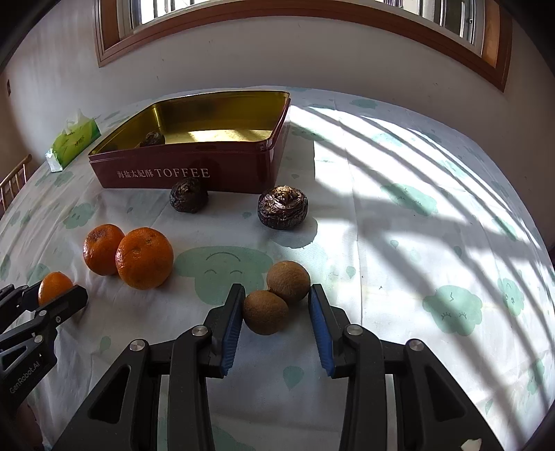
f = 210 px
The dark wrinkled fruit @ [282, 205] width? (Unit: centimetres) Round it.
roughly 4 cm

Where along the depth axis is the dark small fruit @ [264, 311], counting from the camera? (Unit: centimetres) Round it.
roughly 10 cm

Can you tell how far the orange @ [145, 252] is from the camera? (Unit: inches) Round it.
roughly 4 in

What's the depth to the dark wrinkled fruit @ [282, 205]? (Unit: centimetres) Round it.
roughly 15 cm

